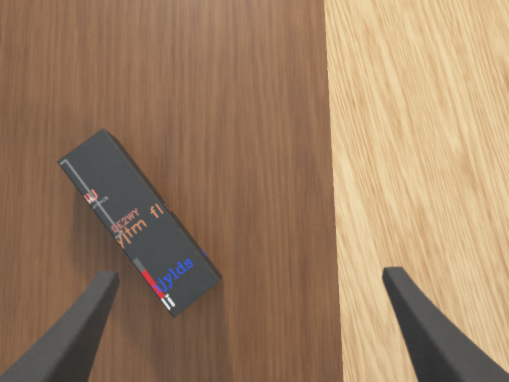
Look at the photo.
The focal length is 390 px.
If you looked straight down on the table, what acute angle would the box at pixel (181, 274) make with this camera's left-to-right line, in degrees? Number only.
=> 52
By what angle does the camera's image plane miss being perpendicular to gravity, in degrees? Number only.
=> 8
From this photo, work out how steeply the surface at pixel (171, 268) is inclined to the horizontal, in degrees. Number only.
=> 0
